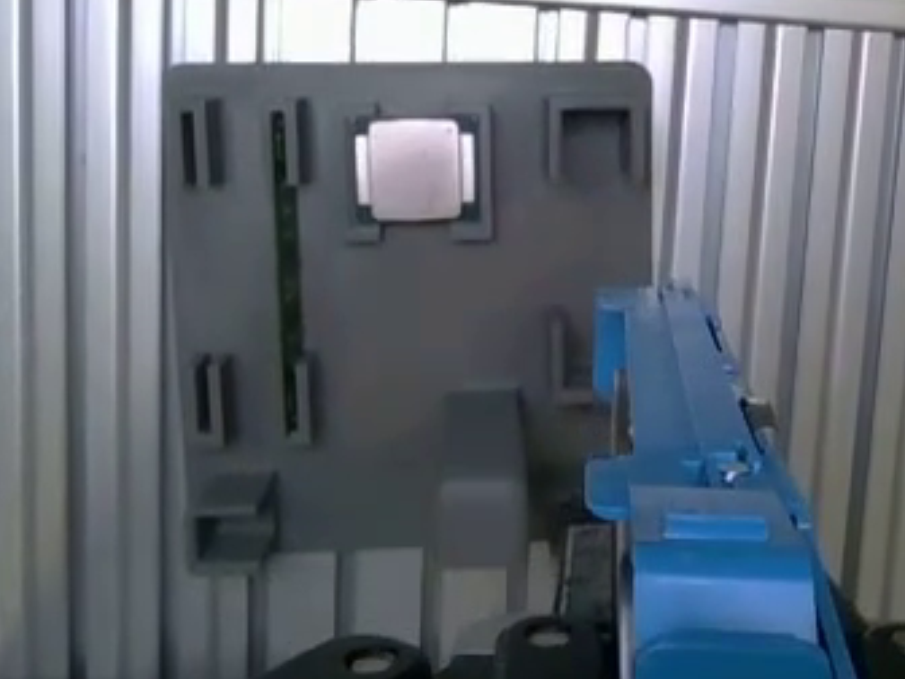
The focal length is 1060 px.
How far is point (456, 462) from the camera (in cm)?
35.7
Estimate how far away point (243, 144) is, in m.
0.44
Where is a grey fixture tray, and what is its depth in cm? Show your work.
Position in the image: (397, 238)
Endpoints: (408, 66), (408, 545)
Size in pixels = 545 − 66 = 479 px
Physical size ≈ 21.5 cm
Distance = focal length × physical size ÷ size in pixels = 1060 × 21.5 ÷ 479 = 47.6 cm
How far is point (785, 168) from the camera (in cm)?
47.9
